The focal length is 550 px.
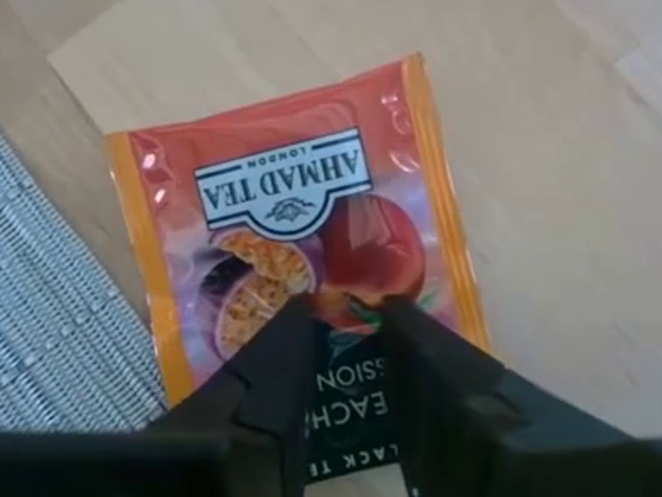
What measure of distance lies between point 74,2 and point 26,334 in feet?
0.223

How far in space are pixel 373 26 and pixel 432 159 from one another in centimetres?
3.0

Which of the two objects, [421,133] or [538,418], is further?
[421,133]

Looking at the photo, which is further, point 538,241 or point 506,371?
point 538,241

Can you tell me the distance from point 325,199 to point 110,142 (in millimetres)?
44

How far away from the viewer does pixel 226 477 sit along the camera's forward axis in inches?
1.37

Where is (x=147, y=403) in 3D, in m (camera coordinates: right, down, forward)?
(-0.035, 0.030, 0.102)

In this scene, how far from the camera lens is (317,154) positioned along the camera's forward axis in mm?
105

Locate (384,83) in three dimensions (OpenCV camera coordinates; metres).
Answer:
(0.010, -0.032, 0.107)

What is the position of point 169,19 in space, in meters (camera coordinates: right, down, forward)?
(-0.033, -0.047, 0.109)

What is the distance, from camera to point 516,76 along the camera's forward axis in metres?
0.113

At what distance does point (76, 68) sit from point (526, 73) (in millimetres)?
91

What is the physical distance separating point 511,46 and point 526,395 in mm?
74

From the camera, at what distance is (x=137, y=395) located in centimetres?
10.2

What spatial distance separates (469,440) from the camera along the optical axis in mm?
66

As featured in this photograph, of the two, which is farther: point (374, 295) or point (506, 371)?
point (374, 295)

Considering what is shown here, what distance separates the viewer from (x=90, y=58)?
4.21 inches

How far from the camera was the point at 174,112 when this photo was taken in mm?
107

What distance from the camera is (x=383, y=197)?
10.7 centimetres

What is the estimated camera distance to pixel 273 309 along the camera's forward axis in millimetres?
104

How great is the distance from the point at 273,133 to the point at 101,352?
5.4 centimetres
